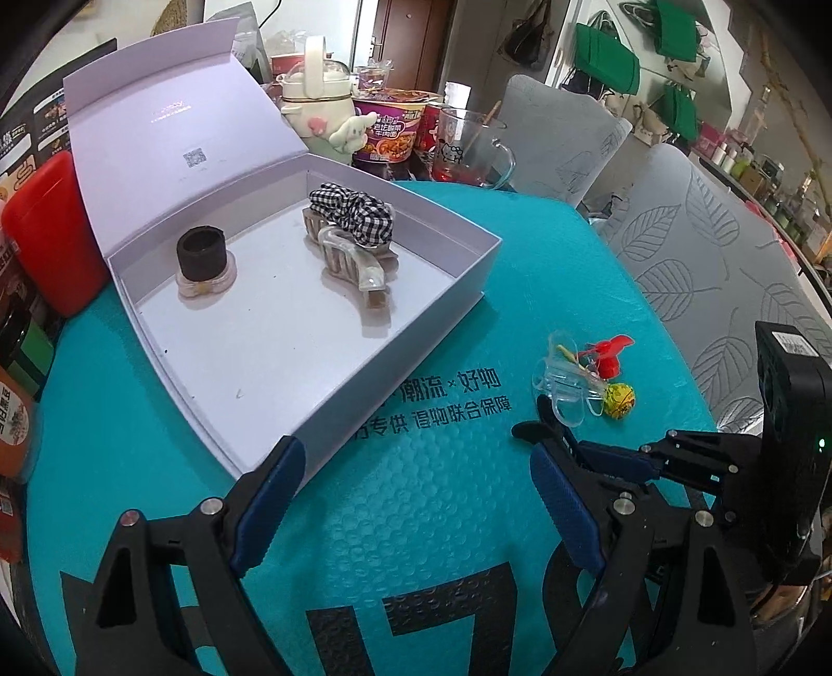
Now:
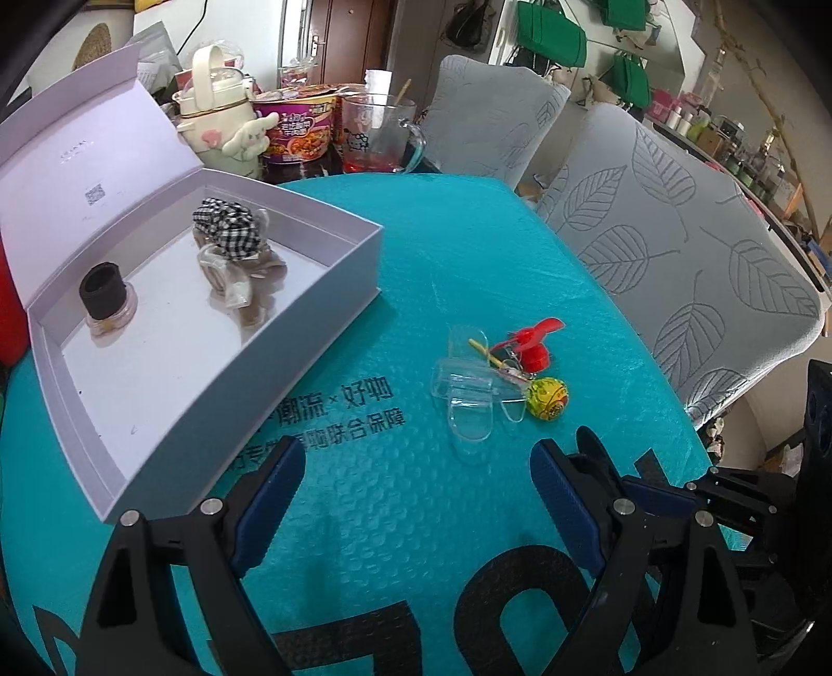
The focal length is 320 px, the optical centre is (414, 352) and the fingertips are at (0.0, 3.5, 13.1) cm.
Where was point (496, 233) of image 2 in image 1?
[573, 256]
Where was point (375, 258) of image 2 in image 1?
[487, 265]
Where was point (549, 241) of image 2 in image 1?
[614, 268]
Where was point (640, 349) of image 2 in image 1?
[685, 371]
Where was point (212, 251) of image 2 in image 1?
[336, 233]
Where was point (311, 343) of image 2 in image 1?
[438, 331]
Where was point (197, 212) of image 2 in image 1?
[316, 194]
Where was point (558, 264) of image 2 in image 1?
[622, 290]
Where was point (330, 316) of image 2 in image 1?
[454, 311]
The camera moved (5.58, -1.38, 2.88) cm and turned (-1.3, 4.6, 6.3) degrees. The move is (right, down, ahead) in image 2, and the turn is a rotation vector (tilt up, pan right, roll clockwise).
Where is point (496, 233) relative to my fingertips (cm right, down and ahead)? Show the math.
Match in image 1: (573, 256)
Lens distortion: too large to triangulate
Estimated depth ≈ 29.2 cm
Right of the camera ≈ 8.1 cm
Down from the camera ≈ -11.7 cm
Offset = (right, down, depth) - fingertips = (8.1, -11.7, 29.2) - (0.0, 3.5, 13.1) = (8.1, -15.2, 16.1) cm
Between the fingers? no
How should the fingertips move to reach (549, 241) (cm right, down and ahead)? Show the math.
Match in image 1: (614, 268)
Lens distortion: too large to triangulate
Estimated depth ≈ 29.6 cm
Right of the camera ≈ 14.0 cm
Down from the camera ≈ -11.5 cm
Offset = (right, down, depth) - fingertips = (14.0, -11.5, 29.6) - (0.0, 3.5, 13.1) = (14.0, -15.0, 16.5) cm
Between the fingers? no
